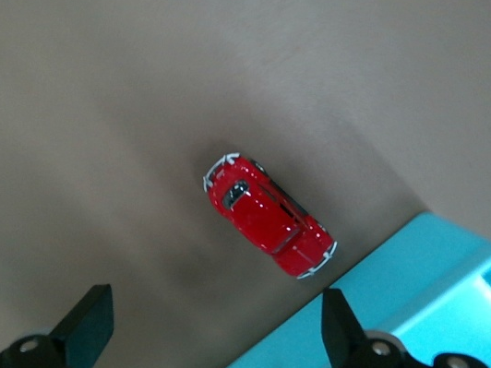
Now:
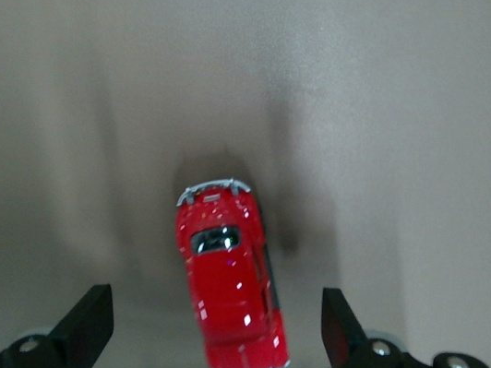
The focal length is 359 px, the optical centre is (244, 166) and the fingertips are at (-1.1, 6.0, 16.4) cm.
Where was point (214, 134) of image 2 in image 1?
[199, 136]
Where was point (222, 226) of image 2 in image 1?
[234, 184]
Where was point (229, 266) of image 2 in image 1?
[254, 203]
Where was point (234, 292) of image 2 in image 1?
[267, 217]
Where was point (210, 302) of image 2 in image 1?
[257, 231]
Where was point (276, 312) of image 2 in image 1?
[306, 216]
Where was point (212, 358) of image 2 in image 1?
[285, 267]
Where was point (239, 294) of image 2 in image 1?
[270, 216]
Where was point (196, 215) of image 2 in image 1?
[217, 188]
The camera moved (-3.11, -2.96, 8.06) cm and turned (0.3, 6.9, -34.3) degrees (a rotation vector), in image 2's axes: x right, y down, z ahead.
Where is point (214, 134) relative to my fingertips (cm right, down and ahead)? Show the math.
Match in image 1: (199, 136)
Lens distortion: small
With the camera's turn undone = (199, 136) rotated by (-0.3, -6.9, 34.3) degrees = (182, 104)
Parallax in x = 182 - 214 = -32 px
Pixels from centre = 182 - 244 = -62 px
Depth = (focal length × move right - pixels from centre × move ahead) / parallax = (359 × (-3.11) - (-62) × 8.06) / (-32) = (-1116.49 - (-499.72)) / (-32) = -616.77 / (-32) = 19.3 cm
Right of the camera = (x - centre x) × depth / focal length = (214 - 244) × 19.3 / 359 = -1.6 cm
Down from the camera = (y - centre y) × depth / focal length = (134 - 166) × 19.3 / 359 = -1.7 cm
Offset = (right, down, depth) - fingertips = (-1.6, -1.7, 19.3) - (-1.1, 6.0, 16.4) = (-0.5, -7.7, 2.9) cm
Would closing now pinch that exact spot? no
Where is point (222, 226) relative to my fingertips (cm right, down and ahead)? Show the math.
Match in image 1: (234, 184)
Lens distortion: small
With the camera's turn undone = (234, 184) rotated by (-0.3, -6.9, 34.3) degrees = (184, 164)
Parallax in y = 164 - 226 = -62 px
Pixels from centre = 164 - 166 = -2 px
Depth = (focal length × move down - pixels from centre × move ahead) / parallax = (359 × (-2.96) - (-2) × 8.06) / (-62) = (-1062.64 - (-16.12)) / (-62) = -1046.52 / (-62) = 16.9 cm
Right of the camera = (x - centre x) × depth / focal length = (222 - 244) × 16.9 / 359 = -1.0 cm
Down from the camera = (y - centre y) × depth / focal length = (226 - 166) × 16.9 / 359 = 2.8 cm
Offset = (right, down, depth) - fingertips = (-1.0, 2.8, 16.9) - (-1.1, 6.0, 16.4) = (0.1, -3.2, 0.5) cm
Would closing now pinch that exact spot? no
